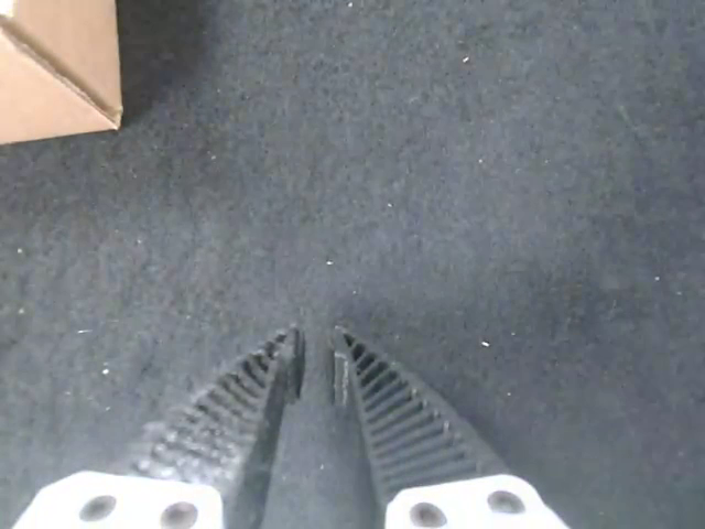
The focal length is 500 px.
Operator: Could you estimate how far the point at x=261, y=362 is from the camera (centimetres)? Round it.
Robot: The camera is separated from the point at x=261, y=362 by 11 cm.
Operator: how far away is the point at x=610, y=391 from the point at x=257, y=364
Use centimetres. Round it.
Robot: The real-world distance between the point at x=257, y=364 and the point at x=610, y=391 is approximately 10 cm.
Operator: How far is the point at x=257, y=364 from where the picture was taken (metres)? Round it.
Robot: Along the camera's viewing axis, the point at x=257, y=364 is 0.11 m out.
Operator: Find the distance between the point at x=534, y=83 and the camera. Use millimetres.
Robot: The z-distance from the camera to the point at x=534, y=83 is 156 mm.
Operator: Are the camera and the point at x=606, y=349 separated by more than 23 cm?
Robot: no
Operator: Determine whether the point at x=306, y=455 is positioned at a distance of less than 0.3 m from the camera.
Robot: yes
